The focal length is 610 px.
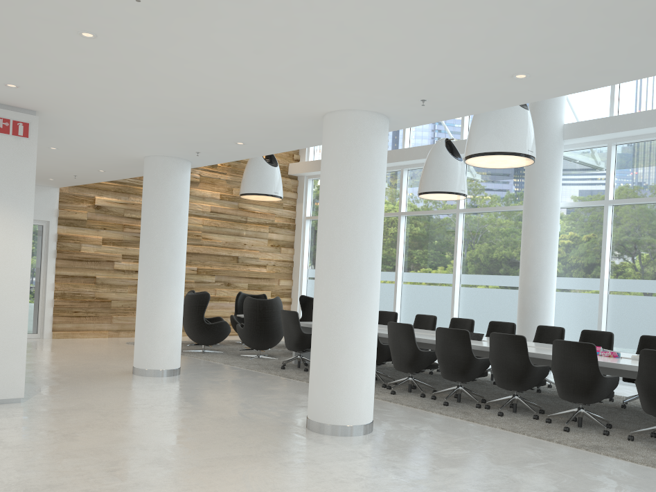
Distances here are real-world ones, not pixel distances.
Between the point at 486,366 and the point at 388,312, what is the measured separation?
419cm

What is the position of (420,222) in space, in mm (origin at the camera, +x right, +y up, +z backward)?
(2141, 529, -14221)

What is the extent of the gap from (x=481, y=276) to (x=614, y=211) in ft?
9.74

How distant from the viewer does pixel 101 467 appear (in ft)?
14.5

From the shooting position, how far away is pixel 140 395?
7.18 metres

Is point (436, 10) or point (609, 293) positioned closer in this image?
point (436, 10)

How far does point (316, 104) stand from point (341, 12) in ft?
6.51

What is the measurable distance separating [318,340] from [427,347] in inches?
153

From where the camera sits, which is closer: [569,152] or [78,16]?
[78,16]

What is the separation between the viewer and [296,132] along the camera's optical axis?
694 cm

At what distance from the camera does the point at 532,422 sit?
6.75 m

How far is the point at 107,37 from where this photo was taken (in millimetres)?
4479

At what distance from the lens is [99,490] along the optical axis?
12.9 ft

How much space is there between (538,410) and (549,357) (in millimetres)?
761

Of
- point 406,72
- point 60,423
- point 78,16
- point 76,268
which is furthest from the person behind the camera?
point 76,268

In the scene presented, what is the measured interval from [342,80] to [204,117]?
6.57 feet

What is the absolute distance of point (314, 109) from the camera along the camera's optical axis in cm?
598

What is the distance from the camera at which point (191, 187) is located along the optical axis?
48.2 ft

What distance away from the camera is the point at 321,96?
557 cm

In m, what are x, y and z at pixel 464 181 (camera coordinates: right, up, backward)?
(2.38, 1.11, -10.78)

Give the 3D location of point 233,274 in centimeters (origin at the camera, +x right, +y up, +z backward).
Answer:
(-237, -72, -1536)

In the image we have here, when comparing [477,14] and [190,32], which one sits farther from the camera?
[190,32]

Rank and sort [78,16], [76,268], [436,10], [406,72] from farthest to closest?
[76,268] > [406,72] > [78,16] > [436,10]
